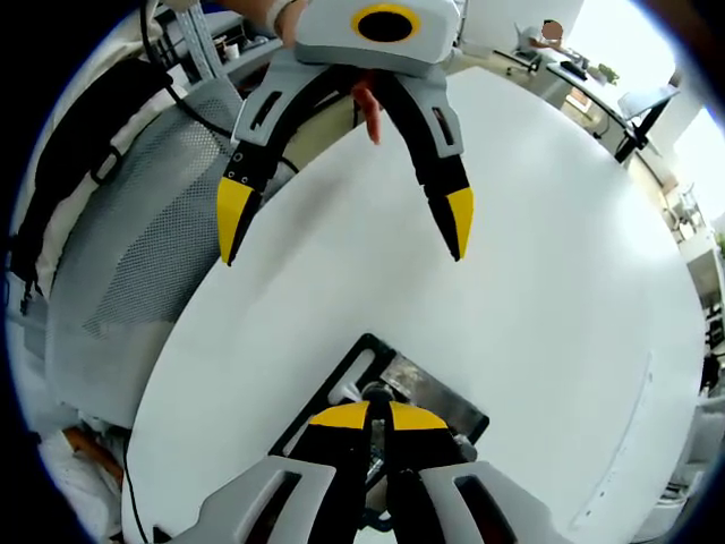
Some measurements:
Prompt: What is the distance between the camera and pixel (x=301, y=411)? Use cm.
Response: about 17.6 centimetres

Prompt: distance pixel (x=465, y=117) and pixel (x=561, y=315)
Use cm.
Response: about 30.8 centimetres

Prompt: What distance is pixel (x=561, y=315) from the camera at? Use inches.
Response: about 7.7 inches

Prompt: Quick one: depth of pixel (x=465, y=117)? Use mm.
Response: about 281 millimetres

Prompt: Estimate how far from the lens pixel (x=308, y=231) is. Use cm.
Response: about 22.5 centimetres

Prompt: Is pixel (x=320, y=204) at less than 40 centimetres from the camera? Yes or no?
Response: yes

